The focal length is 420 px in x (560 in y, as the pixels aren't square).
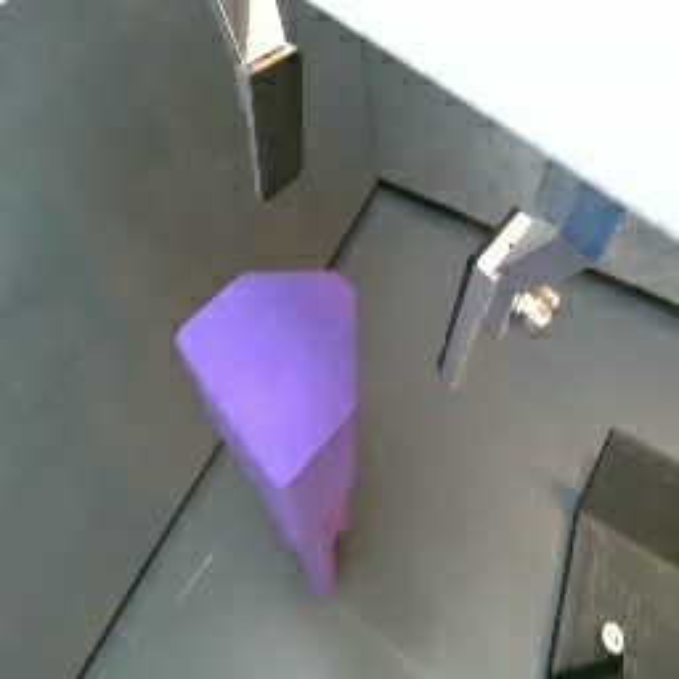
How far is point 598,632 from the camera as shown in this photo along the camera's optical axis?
21.2cm

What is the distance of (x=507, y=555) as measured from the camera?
0.238 m

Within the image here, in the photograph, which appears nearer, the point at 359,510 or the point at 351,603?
the point at 351,603

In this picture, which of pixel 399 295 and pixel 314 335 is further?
pixel 399 295

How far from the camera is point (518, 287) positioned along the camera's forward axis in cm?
10.7

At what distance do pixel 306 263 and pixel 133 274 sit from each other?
12.5 centimetres

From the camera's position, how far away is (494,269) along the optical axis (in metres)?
0.109

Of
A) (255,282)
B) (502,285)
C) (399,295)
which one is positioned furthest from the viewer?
(399,295)

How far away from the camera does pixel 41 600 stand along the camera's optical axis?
8.11 inches

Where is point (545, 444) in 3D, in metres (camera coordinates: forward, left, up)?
(0.267, -0.138, -0.049)

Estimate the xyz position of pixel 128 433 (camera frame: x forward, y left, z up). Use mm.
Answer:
(236, 116, -39)

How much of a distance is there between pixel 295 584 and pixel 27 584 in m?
0.134

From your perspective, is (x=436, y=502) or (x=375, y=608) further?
(x=436, y=502)

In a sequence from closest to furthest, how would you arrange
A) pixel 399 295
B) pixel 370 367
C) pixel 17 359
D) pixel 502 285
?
pixel 502 285 → pixel 17 359 → pixel 370 367 → pixel 399 295

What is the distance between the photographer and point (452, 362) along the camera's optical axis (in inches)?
5.27

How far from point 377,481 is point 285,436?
0.163 meters

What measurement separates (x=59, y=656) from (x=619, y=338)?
0.380m

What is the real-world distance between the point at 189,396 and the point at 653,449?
26.7 cm

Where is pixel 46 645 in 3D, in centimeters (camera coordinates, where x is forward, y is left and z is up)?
(20.6, 14.3, -11.4)

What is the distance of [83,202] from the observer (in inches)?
9.00

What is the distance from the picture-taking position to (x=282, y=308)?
13.0 centimetres

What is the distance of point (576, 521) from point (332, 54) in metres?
0.318

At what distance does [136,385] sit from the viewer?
0.787 feet
